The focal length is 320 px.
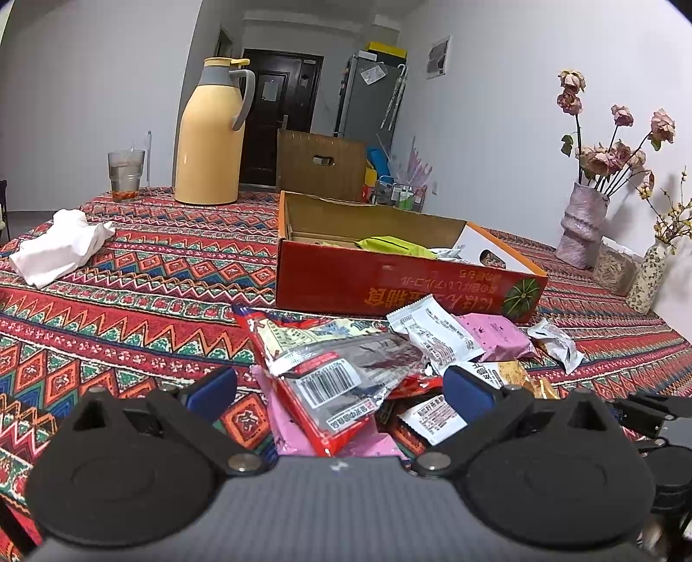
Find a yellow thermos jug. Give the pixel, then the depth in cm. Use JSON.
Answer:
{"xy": [212, 138], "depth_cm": 54.4}

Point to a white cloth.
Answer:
(60, 246)

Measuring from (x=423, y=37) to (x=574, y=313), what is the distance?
9.759 ft

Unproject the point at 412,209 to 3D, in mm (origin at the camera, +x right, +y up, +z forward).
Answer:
(506, 570, 2214)

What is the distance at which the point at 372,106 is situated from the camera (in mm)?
2811

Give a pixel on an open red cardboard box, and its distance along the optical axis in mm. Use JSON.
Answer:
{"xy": [389, 285], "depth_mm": 311}

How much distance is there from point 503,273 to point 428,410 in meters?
0.201

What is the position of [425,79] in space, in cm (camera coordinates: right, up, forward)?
(70.1, 174.2, 221.6)

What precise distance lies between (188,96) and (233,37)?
166.8 cm

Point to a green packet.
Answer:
(393, 246)

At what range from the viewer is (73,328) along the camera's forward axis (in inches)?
8.25

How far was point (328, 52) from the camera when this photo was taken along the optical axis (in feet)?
12.641

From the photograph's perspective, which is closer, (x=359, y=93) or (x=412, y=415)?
(x=412, y=415)

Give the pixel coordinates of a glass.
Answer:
(126,174)

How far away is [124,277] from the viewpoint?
0.301m

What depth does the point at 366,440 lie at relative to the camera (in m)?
0.166

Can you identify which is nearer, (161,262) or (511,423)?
(511,423)

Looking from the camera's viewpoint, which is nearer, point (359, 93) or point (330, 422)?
point (330, 422)

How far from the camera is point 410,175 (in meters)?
2.481

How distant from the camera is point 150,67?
191.2cm

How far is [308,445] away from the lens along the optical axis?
0.491ft

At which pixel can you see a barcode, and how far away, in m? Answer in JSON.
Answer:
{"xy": [333, 381], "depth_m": 0.166}

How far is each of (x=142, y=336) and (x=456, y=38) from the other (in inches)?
99.43
